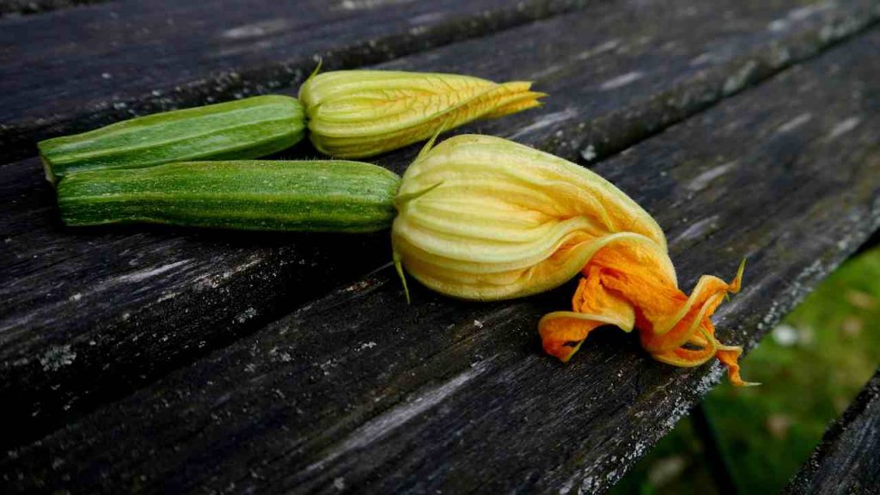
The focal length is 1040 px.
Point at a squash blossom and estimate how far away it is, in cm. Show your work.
Position in the image: (547, 246)
Endpoints: (405, 177), (740, 349)
Apparent size = sqrt((740 - 405)^2 + (349 - 177)^2) = 377 px
Real size: about 10.9 cm
Distance from the camera = focal length * real size / apparent size = 1040 * 10.9 / 377 = 30.1 cm
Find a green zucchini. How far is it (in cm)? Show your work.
Position in the image: (236, 195)
Endpoints: (60, 195), (393, 195)
Apparent size = 393 - 60 = 333 px
Real size: about 10.1 cm
Distance from the camera = focal length * real size / apparent size = 1040 * 10.1 / 333 = 31.5 cm
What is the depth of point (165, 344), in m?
0.299
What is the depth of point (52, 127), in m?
0.360
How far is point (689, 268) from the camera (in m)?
0.352
